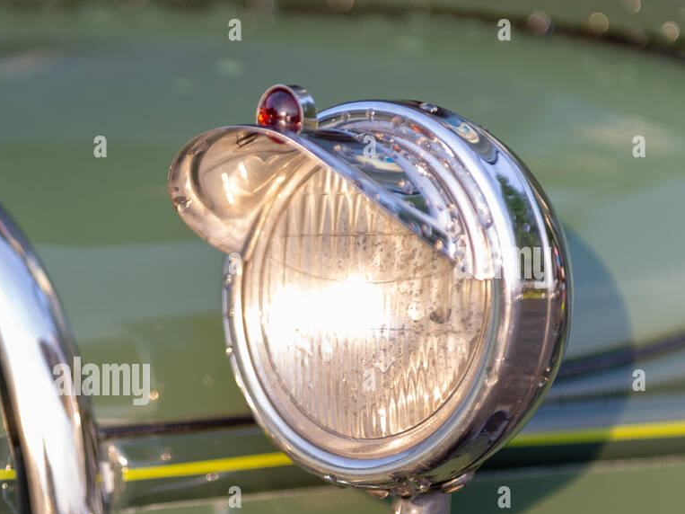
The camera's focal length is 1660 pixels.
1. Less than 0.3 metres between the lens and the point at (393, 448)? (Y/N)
N
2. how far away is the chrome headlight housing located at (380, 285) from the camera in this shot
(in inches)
19.8 inches
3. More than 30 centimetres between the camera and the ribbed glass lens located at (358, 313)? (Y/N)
Y
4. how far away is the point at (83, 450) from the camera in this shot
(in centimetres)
53.3 centimetres
